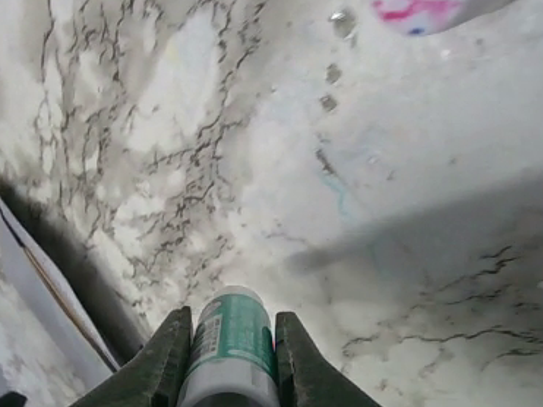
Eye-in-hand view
Estimate how far point (120, 88) lies from point (540, 346) in the physical scene. [cm] Roughly is fine. Don't use digits. Sixteen centimetres.
For this image, is the camera closer to point (49, 191) or not, when compared with point (540, 346)? No.
What's the range from the camera to point (120, 88)? [cm] Roughly is fine. Don't use digits. Twenty centimetres.
Of point (34, 349) and point (103, 246), which one is farther from the camera? Point (34, 349).
How far does point (403, 396) lie from the point of view of this shot? [cm] Roughly is fine. Don't use digits. Sixteen centimetres.
What distance separates point (542, 142) from the camera? [cm] Roughly is fine. Don't use digits. Eleven centimetres.
What's the length of the vector from point (542, 142) to point (49, 191)? [cm] Roughly is fine. Don't use digits. Twenty-six centimetres.
